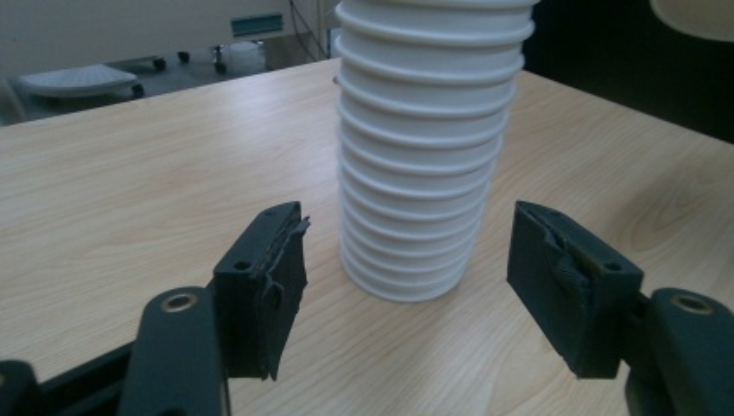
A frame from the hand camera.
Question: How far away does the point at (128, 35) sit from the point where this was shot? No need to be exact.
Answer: Roughly 124 centimetres.

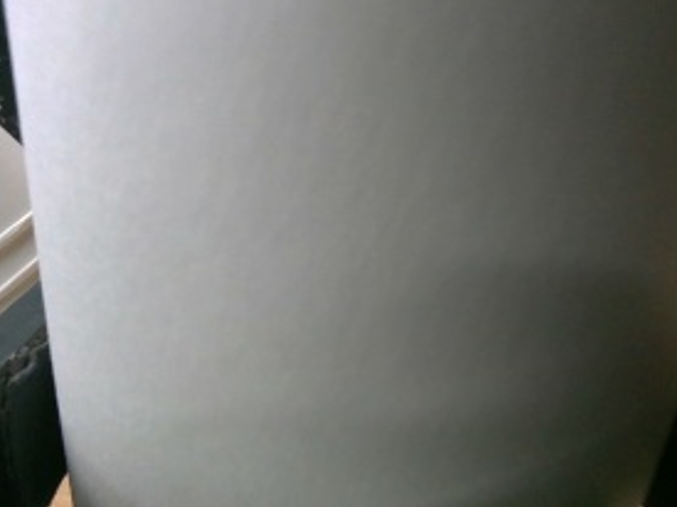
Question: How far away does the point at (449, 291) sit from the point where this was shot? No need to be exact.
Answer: Roughly 5 centimetres.

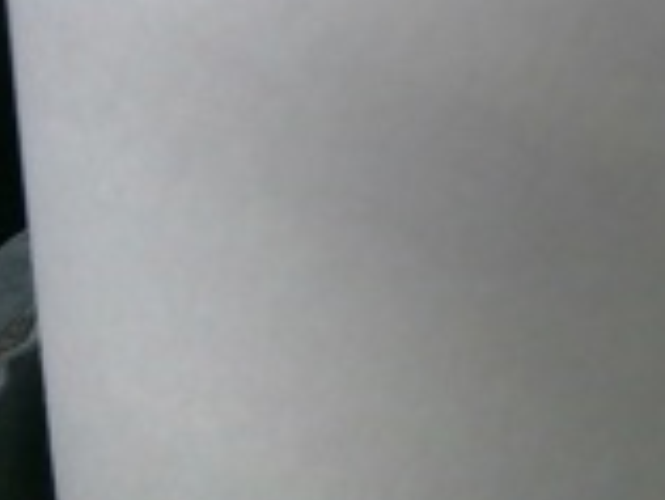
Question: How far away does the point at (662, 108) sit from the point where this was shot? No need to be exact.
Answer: Roughly 4 centimetres.

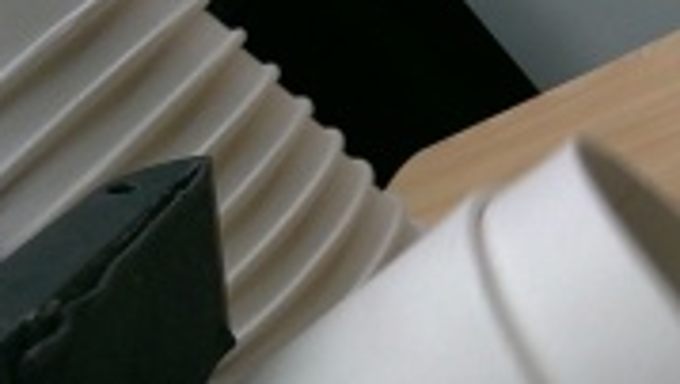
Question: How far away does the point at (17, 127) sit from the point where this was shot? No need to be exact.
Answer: Roughly 21 centimetres.

